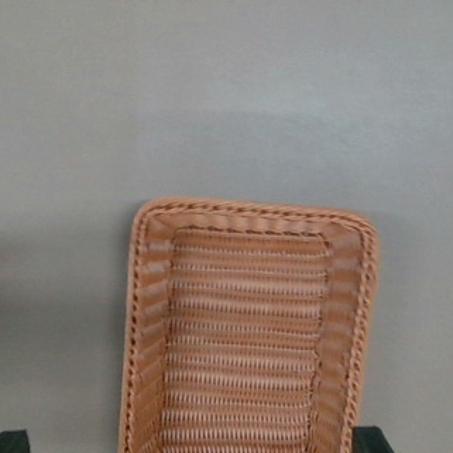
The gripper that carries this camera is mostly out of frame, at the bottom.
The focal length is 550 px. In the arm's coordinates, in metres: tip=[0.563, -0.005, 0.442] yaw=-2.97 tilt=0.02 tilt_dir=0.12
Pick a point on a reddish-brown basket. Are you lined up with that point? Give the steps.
Reddish-brown basket: at (250, 297)
Spot straight below the gripper: (222, 248)
Offset right in the image ≈ 0.030 m
Offset up in the image ≈ -0.054 m
Image right, in the arm's axes = (cos(yaw), sin(yaw)) = (cos(-2.97), sin(-2.97)) = (-0.985, -0.171)
Image up, in the arm's axes = (-sin(yaw), cos(yaw)) = (0.171, -0.985)
Move = offset right × image right + offset up × image up = 0.030 × (-0.985, -0.171) + (-0.054) × (0.171, -0.985) = (-0.039, 0.048) m
Target = tip + move = (0.563, -0.005) + (-0.039, 0.048) = (0.524, 0.043) m
Length of the move = √((-0.039)² + 0.048²) = 0.062 m
Lined up (within 0.02 m)? 0.062 ≥ 0.02, so no
